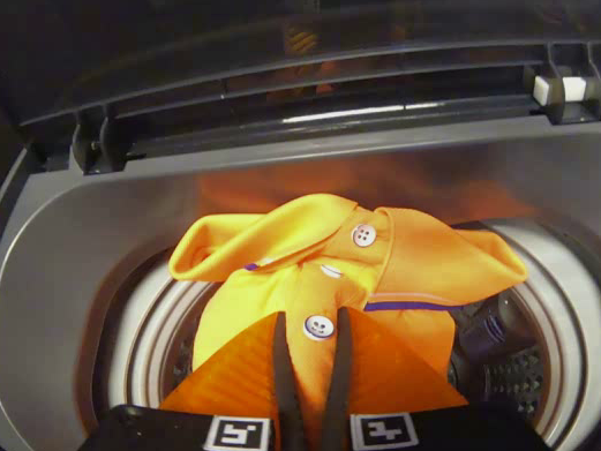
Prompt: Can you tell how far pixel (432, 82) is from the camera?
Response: About 179 mm from the camera.

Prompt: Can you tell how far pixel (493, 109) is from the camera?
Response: About 174 mm from the camera.

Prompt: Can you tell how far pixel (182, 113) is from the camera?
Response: About 208 mm from the camera.

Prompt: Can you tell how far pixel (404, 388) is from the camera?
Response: About 93 mm from the camera.

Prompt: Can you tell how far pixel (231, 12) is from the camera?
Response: About 157 mm from the camera.

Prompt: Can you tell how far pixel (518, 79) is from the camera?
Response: About 168 mm from the camera.

